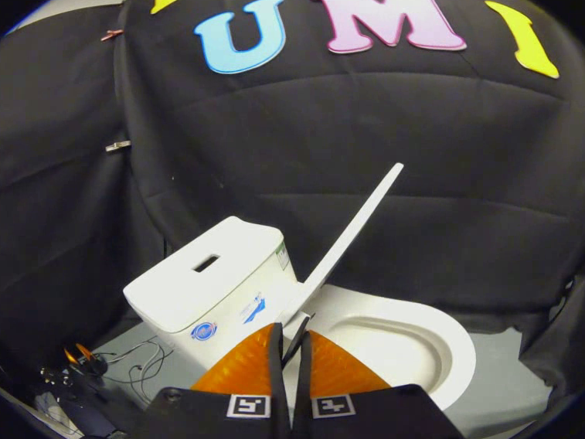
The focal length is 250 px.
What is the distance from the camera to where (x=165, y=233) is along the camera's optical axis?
3.371 feet

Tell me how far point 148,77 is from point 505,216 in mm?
1353

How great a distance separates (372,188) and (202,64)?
706 millimetres

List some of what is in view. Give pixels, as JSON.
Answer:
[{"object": "raised toilet lid", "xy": [351, 229]}]

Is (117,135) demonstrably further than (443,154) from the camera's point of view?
Yes

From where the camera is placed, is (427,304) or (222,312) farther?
(427,304)

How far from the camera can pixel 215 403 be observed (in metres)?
0.060

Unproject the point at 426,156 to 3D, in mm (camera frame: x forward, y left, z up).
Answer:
(526, -316, 174)

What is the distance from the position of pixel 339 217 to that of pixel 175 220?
715mm

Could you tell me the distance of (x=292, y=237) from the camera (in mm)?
835

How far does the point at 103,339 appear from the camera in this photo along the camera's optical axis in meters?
0.898

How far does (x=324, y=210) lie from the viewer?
73.2 centimetres

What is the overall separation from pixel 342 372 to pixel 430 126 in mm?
591

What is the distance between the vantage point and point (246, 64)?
1.961 ft

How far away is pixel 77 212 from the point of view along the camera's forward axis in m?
0.711

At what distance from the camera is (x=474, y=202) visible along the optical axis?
0.512 m

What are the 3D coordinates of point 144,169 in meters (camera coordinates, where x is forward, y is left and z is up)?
(0.933, 0.628, 0.249)

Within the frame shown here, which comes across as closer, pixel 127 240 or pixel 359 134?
pixel 359 134
